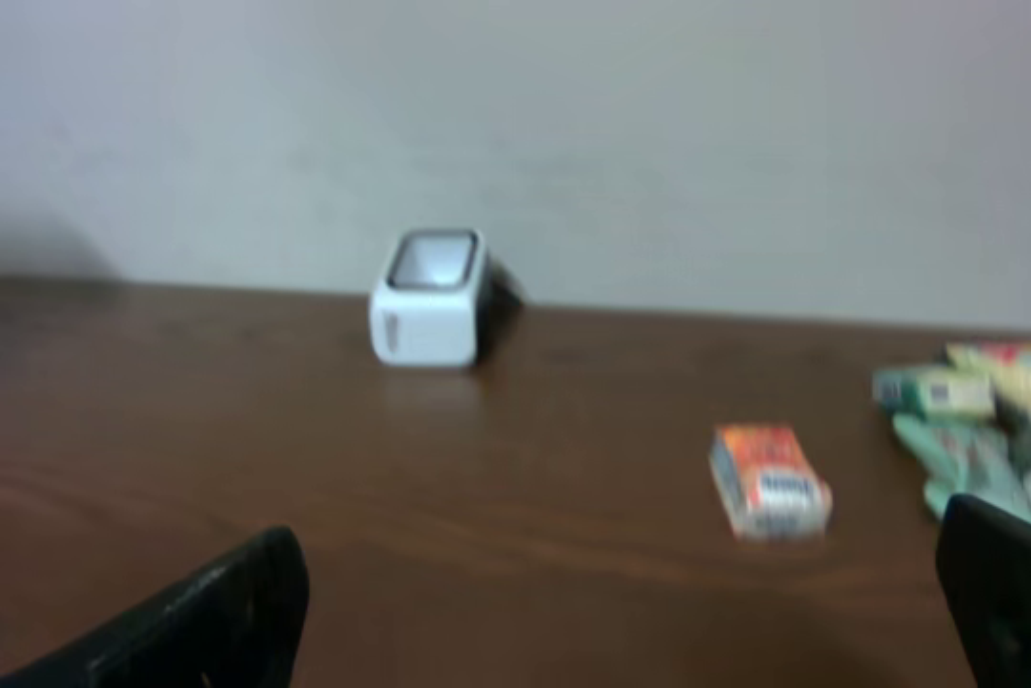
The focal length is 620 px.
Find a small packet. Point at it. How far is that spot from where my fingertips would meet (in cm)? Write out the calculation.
Where the fingertips would meet: pixel (604, 569), depth: about 9.5 cm
Small packet: pixel (774, 490), depth: about 35.0 cm
Forward = object depth - fingertip depth = 35.0 - 9.5 = 25.5 cm
Right of the fingertips: about 9.6 cm
Down from the fingertips: about 4.9 cm
Total distance = sqrt(forward^2 + right^2 + down^2) = sqrt(25.5^2 + 9.6^2 + 4.9^2) = 27.7 cm
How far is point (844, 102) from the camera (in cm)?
52.8
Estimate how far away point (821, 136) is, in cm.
54.2
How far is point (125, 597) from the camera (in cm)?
31.8
